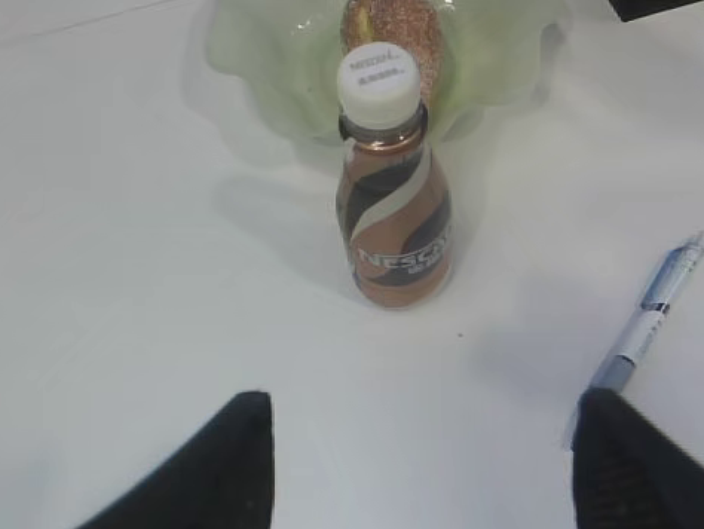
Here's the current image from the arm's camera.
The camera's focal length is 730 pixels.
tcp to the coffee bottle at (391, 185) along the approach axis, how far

200 millimeters

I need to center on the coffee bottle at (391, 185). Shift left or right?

Left

